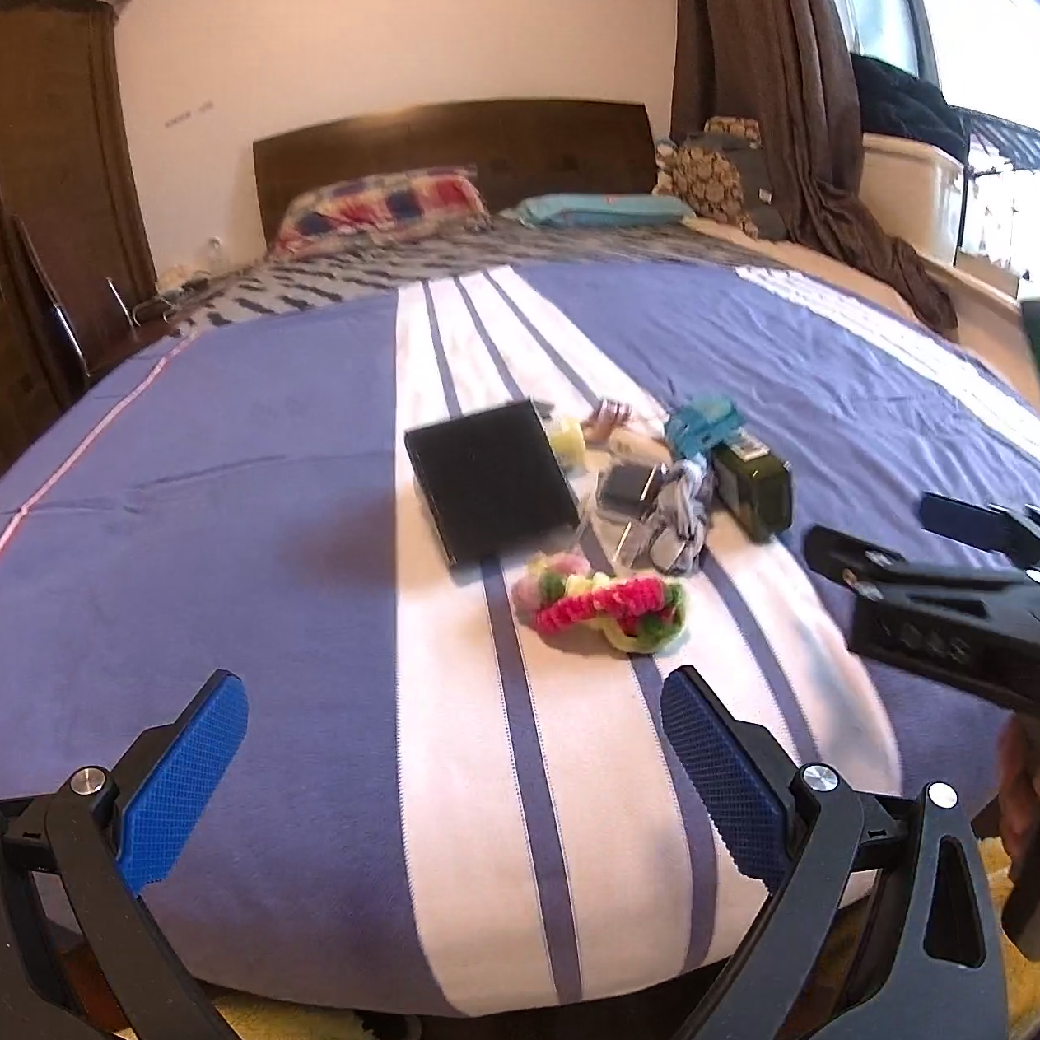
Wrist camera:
Depth estimate for the black box, please.
a: 97.0 centimetres b: 192.2 centimetres c: 49.0 centimetres d: 24.7 centimetres
d
Depth estimate for the blanket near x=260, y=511, please.
a: 31.7 centimetres b: 65.6 centimetres
a
How wide does the hand have to open to take the black box?
a: 7.0 centimetres b: 13.2 centimetres
a
